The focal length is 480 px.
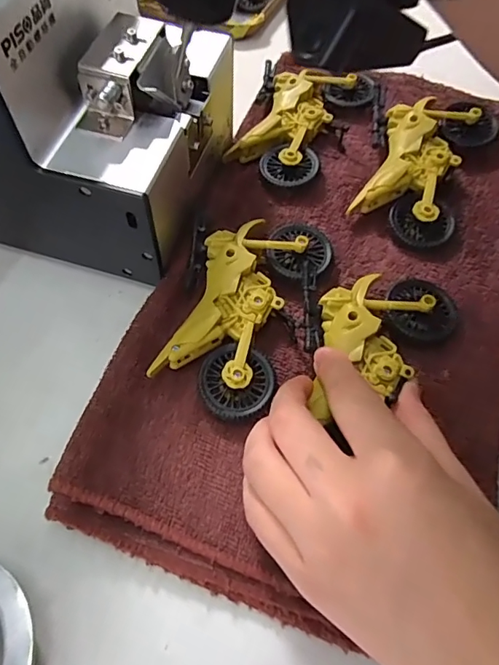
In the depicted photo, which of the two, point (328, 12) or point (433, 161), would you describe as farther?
point (433, 161)

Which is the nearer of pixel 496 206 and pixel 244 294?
pixel 244 294

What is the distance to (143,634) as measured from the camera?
200 mm

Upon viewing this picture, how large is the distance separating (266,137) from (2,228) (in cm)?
17.2

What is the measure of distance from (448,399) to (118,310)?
0.586 feet

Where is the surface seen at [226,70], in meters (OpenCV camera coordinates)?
(-0.014, -0.153, 0.274)

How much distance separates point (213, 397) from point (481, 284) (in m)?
0.16

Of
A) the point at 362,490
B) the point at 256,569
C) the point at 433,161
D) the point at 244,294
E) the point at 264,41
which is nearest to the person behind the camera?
the point at 362,490

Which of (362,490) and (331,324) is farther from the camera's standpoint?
(331,324)

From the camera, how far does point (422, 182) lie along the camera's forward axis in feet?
0.97

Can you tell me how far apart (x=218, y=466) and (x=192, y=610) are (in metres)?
0.06

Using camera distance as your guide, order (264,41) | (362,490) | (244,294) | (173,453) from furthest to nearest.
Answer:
(264,41) > (244,294) > (173,453) > (362,490)

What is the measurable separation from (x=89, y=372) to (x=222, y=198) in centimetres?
12.8

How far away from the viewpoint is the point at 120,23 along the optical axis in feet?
0.74

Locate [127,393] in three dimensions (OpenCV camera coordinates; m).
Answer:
(-0.060, 0.029, 0.234)

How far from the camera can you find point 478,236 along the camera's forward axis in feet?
0.96

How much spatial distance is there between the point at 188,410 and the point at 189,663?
0.10 meters

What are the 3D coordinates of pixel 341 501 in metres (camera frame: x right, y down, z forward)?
(0.030, 0.057, 0.170)

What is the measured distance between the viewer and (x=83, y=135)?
0.716ft

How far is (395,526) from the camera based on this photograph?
162 millimetres

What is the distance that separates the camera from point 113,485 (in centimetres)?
21.4

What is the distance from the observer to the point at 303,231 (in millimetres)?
281

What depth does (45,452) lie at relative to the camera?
0.23 metres
